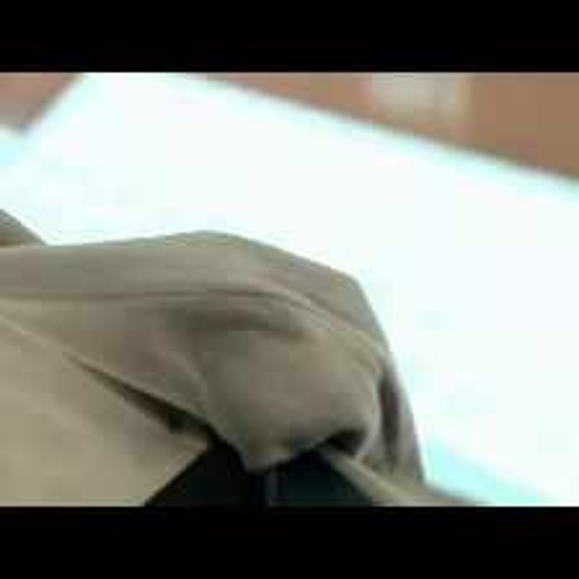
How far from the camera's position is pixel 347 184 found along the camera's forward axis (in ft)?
2.165

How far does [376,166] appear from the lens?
26.66 inches
